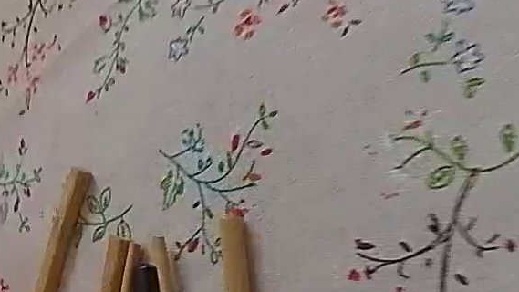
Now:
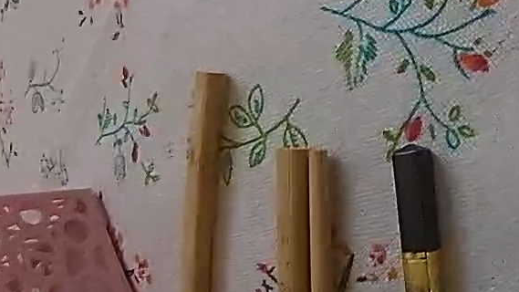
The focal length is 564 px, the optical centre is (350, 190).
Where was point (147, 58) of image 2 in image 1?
[40, 140]
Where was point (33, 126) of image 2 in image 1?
out of view
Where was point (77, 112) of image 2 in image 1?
out of view
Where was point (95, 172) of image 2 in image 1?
out of view
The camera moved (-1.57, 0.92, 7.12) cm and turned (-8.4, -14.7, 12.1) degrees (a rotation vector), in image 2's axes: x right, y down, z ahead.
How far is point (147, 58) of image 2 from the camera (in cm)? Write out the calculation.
Same point in image 1: (40, 140)
Lens distortion: too large to triangulate
Estimated depth ≈ 16.8 cm
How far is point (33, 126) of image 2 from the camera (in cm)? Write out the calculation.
Same point in image 1: out of view, so can't triangulate
Estimated depth ≈ 21.9 cm
